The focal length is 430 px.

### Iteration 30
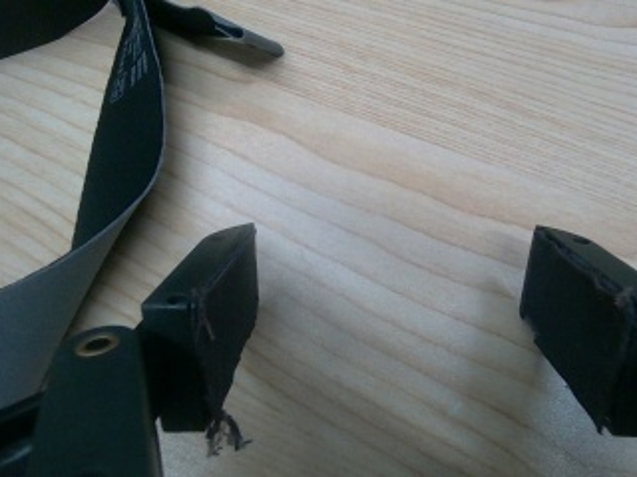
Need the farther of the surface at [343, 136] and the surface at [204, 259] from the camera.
surface at [343, 136]

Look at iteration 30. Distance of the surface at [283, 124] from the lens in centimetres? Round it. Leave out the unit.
14

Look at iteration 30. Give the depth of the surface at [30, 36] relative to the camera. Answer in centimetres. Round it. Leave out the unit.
16


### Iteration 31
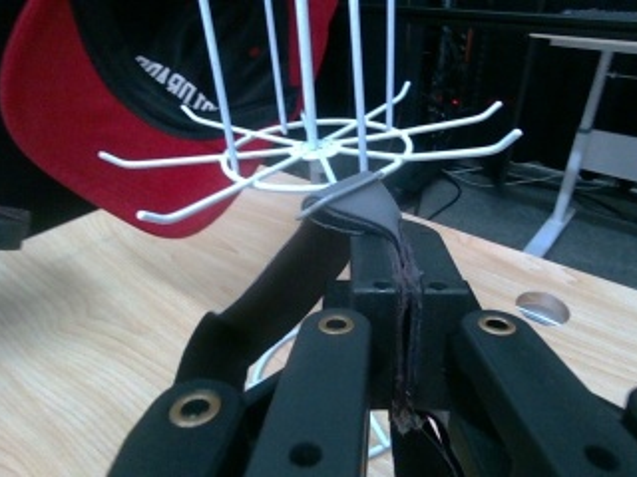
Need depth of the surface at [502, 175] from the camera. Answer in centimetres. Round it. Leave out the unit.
160

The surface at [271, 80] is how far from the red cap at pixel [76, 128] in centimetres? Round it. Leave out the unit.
14


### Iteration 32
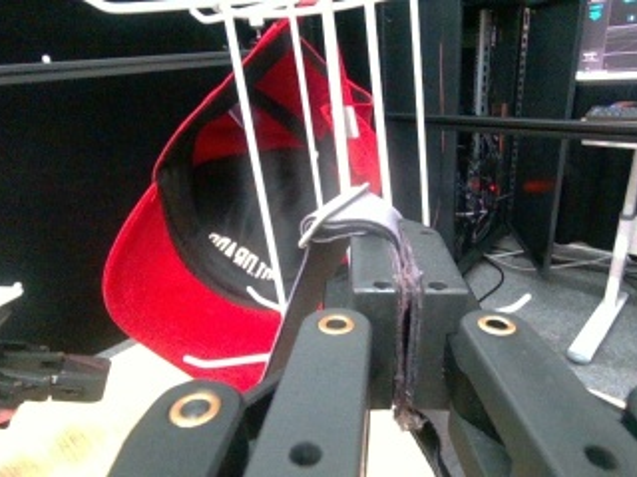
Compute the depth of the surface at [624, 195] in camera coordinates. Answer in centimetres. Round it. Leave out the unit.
179

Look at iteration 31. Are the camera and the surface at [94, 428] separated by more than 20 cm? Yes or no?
yes

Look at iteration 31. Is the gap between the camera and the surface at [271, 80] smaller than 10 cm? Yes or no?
no

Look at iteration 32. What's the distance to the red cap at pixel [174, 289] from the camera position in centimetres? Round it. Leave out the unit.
37

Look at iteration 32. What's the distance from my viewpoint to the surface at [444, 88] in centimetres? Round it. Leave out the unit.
142

